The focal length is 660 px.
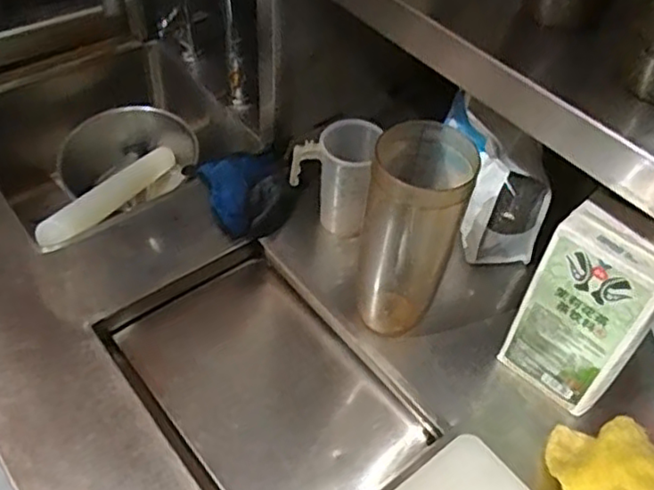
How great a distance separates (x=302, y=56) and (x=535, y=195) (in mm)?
343

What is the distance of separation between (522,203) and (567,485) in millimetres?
302

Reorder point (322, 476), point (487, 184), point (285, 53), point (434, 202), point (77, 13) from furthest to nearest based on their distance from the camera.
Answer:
point (77, 13) → point (285, 53) → point (487, 184) → point (322, 476) → point (434, 202)

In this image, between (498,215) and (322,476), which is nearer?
(322,476)

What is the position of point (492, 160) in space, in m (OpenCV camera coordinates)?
(0.184, -0.094, 0.734)

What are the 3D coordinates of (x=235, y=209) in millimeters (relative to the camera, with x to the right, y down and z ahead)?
(-111, -43, 805)

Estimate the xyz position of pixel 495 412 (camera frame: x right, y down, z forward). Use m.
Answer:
(0.172, 0.171, 0.673)

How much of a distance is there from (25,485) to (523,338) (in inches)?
18.19

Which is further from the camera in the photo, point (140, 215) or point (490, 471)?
point (140, 215)

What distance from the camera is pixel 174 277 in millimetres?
734

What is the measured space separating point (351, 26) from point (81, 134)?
1.576ft

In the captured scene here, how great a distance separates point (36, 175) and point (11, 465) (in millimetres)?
731

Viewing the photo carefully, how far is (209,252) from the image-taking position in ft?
2.493

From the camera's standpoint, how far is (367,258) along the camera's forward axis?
2.089 feet

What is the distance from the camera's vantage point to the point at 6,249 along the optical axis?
2.477 feet

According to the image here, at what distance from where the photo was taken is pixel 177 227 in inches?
32.28

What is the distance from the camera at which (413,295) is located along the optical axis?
656 mm

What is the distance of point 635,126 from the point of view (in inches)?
21.06

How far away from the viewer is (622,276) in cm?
52.2

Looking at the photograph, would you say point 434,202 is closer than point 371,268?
Yes

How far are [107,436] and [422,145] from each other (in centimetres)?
38.5

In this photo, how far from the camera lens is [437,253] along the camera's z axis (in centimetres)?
61.8

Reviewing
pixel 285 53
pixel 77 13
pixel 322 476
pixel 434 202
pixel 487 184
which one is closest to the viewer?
pixel 434 202
